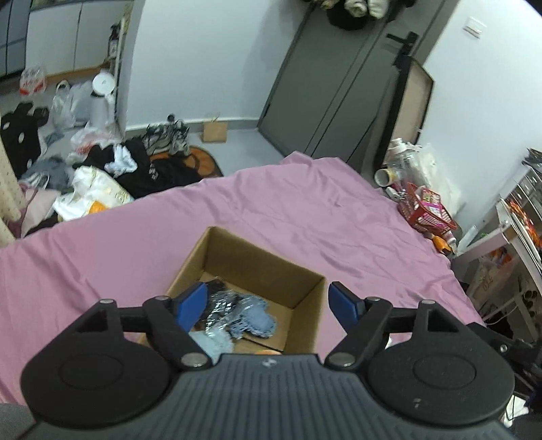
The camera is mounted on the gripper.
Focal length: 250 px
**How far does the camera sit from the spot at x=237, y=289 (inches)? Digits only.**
13.3

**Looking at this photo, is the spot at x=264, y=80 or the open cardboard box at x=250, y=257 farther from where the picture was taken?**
spot at x=264, y=80

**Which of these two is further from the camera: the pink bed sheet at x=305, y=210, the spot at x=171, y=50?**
spot at x=171, y=50

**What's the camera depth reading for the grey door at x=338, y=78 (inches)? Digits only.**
43.7

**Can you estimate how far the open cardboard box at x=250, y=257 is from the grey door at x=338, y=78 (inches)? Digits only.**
47.4

